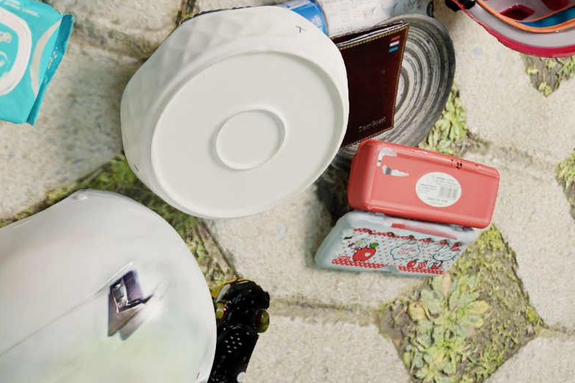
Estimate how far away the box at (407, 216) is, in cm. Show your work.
Edge pixels: (347, 189), (491, 222)
True span ≈ 16.1 cm
Span in the image = √((491 − 347)² + (222 − 189)²) = 148 px
Focal length ≈ 680 px
Distance = focal length × true span / span in the image = 680 × 16.1 / 148 = 74.0 cm
